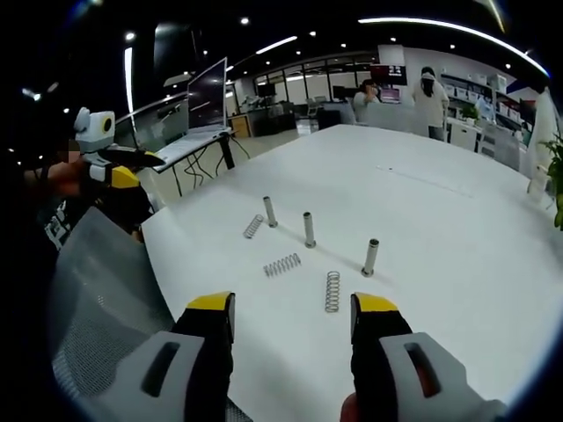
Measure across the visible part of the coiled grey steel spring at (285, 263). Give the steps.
Physical size: about 5.2 cm
Edges: (266, 272), (299, 258)
Size in the image = sqrt((299 - 266)^2 + (272 - 258)^2) = 36 px
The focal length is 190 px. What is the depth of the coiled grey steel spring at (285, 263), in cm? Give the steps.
Depth = focal length * physical size / size in the image = 190 * 5.2 / 36 = 27.4 cm
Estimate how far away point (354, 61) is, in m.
3.943
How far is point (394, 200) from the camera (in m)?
0.345
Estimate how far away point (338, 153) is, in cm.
61.0
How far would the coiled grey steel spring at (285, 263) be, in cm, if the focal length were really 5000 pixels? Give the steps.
Depth = focal length * physical size / size in the image = 5000 * 5.2 / 36 = 722.2 cm
